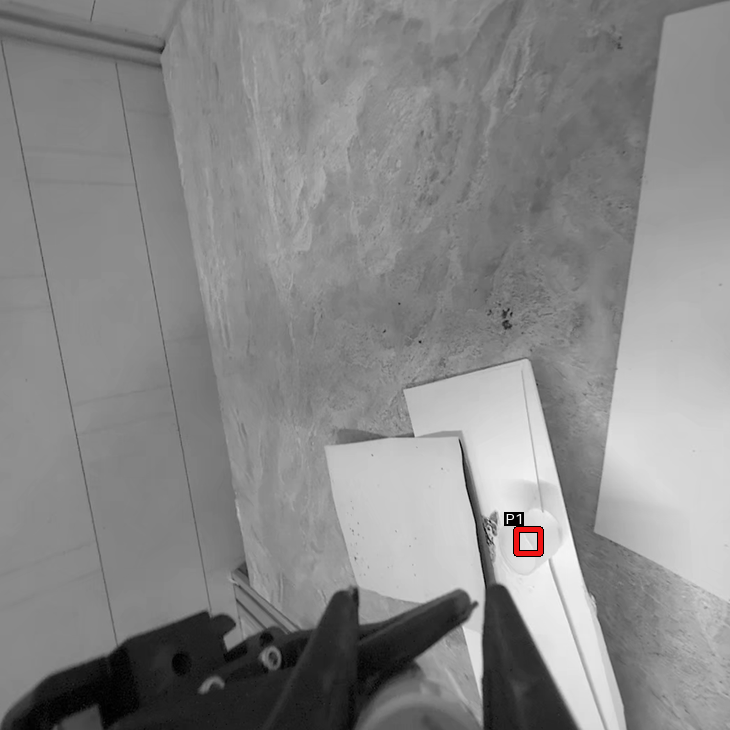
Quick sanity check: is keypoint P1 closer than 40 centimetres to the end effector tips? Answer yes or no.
Yes.
